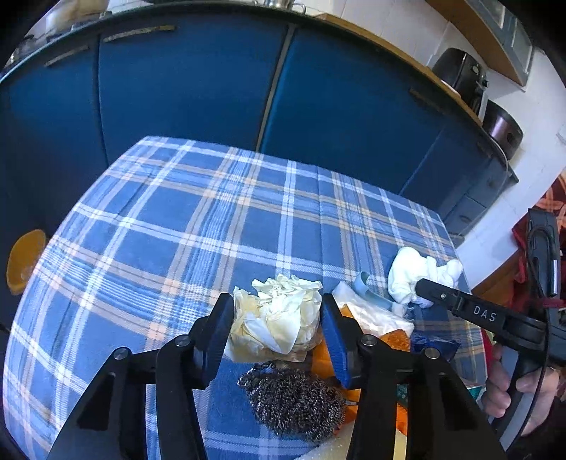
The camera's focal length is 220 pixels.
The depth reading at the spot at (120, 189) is 195 mm.
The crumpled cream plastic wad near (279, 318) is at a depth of 100 mm.
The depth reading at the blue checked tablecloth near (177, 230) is 183 mm.
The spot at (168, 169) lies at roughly 233 mm from the camera.
